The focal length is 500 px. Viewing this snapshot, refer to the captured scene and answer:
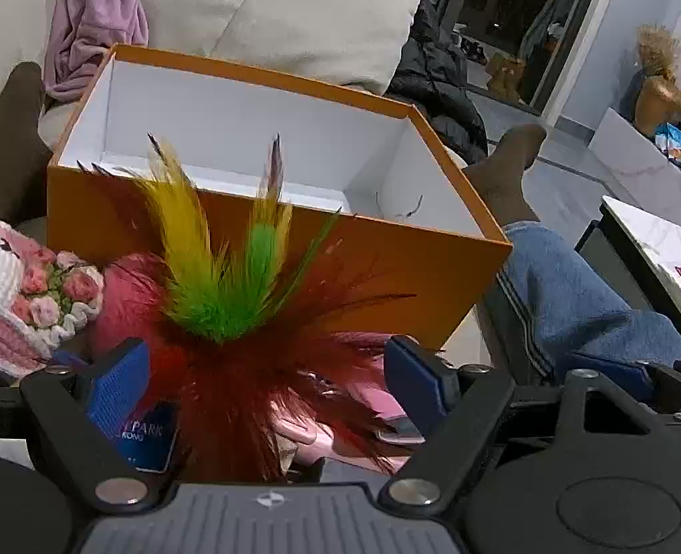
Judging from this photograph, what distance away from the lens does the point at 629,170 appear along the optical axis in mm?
2438

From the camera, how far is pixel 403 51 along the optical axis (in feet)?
2.584

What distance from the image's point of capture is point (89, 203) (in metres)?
0.254

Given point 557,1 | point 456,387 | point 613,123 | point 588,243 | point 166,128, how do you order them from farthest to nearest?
point 557,1 > point 613,123 > point 588,243 > point 166,128 > point 456,387

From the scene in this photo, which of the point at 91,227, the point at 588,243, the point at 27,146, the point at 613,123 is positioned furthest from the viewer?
the point at 613,123

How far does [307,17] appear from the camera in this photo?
2.020 ft

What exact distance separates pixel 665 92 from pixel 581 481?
292.6cm

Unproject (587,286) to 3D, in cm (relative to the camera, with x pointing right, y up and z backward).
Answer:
(22.3, -1.3, -41.1)

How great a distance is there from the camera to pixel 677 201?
207.5 cm

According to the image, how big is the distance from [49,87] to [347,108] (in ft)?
1.238

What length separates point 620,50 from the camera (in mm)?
2493

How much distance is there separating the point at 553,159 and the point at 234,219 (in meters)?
2.486

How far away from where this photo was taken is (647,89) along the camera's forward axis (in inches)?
89.96

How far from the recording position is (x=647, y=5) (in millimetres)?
2281

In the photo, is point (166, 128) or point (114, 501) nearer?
point (114, 501)

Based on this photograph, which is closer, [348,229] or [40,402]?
[40,402]

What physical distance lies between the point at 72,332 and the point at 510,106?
3.140 metres

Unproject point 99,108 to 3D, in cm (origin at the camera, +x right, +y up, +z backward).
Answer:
(-19.3, 13.6, -35.4)

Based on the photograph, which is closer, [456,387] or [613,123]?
[456,387]

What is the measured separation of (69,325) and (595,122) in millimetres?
3294

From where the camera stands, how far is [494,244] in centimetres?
32.4

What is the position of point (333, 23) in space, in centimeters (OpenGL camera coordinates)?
(-0.1, 34.8, -63.1)

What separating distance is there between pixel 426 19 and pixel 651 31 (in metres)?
2.369
